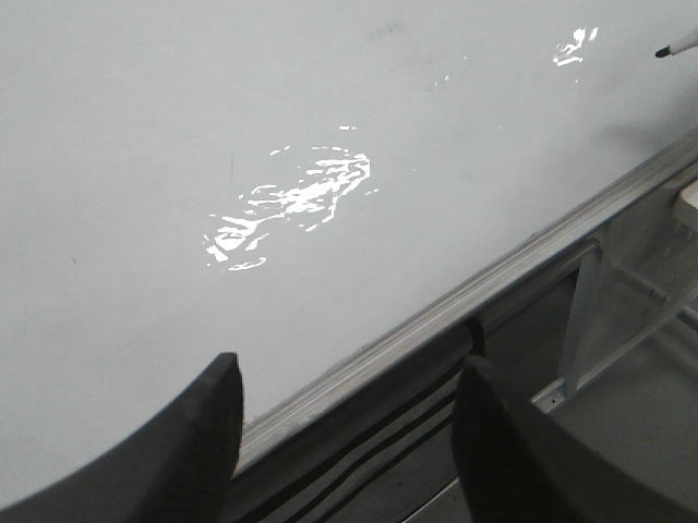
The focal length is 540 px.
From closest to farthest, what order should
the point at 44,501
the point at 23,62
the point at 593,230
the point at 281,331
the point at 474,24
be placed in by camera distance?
the point at 44,501 < the point at 23,62 < the point at 281,331 < the point at 474,24 < the point at 593,230

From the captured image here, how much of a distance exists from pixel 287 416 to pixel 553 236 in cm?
20.0

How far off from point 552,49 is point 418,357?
21.2 cm

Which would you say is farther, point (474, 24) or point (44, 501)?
point (474, 24)

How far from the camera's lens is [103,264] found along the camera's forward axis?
26.6 centimetres

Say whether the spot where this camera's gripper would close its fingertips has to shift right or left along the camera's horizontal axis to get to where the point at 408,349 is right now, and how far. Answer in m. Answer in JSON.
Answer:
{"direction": "right", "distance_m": 0.035}

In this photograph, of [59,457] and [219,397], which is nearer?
[219,397]

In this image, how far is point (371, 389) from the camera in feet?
1.060

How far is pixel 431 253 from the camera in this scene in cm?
32.6

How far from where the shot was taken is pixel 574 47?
13.75 inches

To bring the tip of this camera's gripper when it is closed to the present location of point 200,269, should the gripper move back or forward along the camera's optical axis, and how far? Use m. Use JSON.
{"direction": "forward", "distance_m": 0.164}

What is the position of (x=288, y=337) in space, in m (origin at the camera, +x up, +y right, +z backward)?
(-0.054, -0.034, -0.299)

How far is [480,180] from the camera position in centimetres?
33.4

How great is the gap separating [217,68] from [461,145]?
5.85 inches

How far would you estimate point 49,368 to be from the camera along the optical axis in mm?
262

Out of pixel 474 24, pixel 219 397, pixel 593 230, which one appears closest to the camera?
pixel 219 397

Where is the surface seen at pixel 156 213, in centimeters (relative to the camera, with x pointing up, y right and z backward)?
(1.3, -9.7, -27.1)

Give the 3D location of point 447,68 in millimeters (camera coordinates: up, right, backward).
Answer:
(102, 58, -322)

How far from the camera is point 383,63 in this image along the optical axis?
12.16 inches

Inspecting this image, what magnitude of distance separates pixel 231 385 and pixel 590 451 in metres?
0.061

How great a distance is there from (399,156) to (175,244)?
13.5cm

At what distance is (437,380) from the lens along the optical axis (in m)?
0.453

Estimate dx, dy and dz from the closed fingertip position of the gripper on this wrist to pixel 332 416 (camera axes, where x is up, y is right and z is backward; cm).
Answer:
(-7.2, -1.0, -20.2)

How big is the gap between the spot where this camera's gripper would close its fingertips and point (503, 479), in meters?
0.040

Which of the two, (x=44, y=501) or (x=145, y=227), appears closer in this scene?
(x=44, y=501)

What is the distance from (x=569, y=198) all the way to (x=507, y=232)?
0.051 meters

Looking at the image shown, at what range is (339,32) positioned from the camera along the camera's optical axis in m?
0.299
